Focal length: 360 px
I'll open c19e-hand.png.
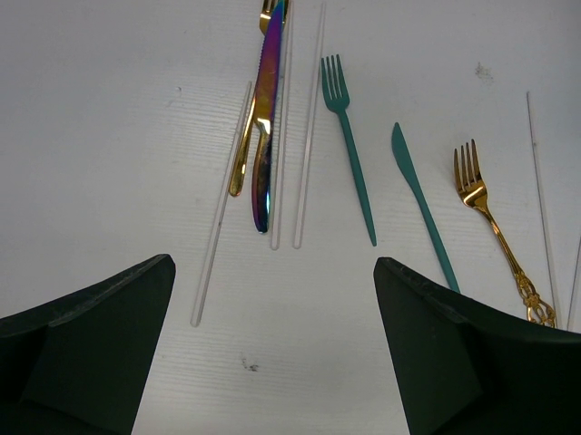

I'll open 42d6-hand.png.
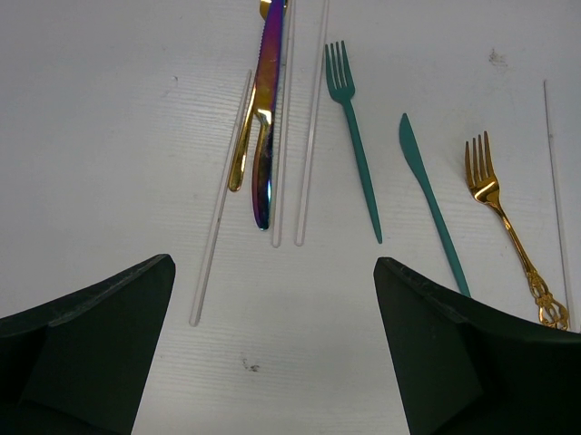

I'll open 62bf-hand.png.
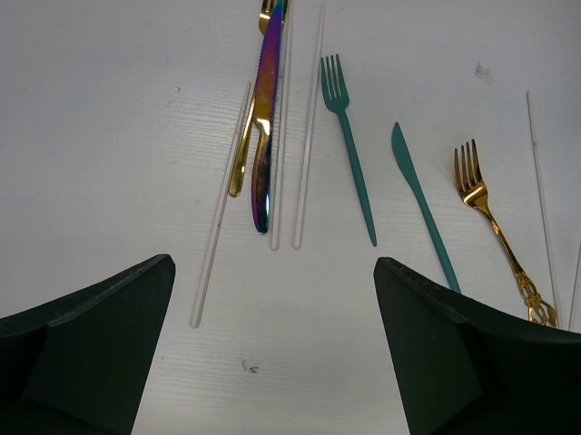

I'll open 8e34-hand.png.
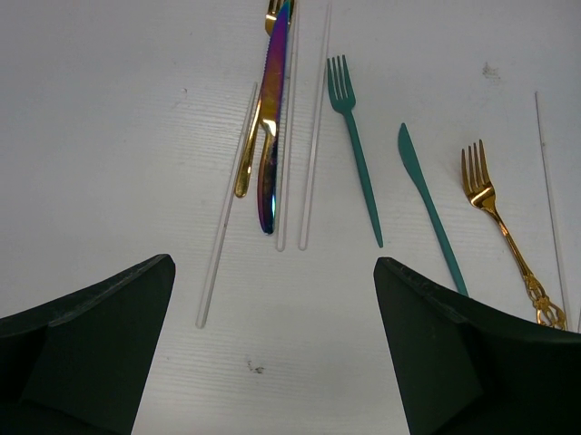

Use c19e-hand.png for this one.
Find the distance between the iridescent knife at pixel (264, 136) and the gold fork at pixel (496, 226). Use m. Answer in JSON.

{"value_m": 0.234}

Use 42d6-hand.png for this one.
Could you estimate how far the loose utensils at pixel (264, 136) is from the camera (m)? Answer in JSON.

{"value_m": 0.308}

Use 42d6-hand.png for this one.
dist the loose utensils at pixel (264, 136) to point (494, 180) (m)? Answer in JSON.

{"value_m": 0.209}

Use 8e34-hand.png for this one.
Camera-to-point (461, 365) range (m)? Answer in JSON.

{"value_m": 0.077}

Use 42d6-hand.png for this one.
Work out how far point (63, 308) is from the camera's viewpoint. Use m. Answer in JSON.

{"value_m": 0.088}

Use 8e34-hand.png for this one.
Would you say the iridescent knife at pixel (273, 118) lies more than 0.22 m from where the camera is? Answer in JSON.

{"value": true}

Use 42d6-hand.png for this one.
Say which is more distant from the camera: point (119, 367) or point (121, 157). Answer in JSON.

{"value": "point (121, 157)"}

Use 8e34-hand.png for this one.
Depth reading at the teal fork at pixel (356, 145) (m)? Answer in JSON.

{"value_m": 0.324}

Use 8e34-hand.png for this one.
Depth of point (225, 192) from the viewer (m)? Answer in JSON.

{"value_m": 0.325}

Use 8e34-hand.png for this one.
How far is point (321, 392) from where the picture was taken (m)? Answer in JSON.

{"value_m": 0.326}

